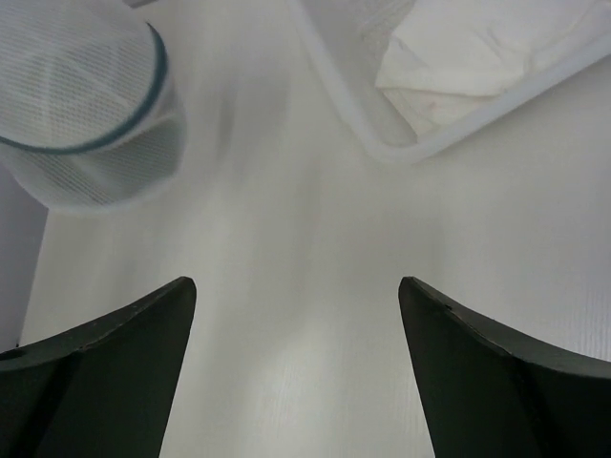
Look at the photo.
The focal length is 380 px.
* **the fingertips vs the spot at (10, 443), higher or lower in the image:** higher
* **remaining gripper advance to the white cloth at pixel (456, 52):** 24.1 cm
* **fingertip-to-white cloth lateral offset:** 13.4 cm to the right
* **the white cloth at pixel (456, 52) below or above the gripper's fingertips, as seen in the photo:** above
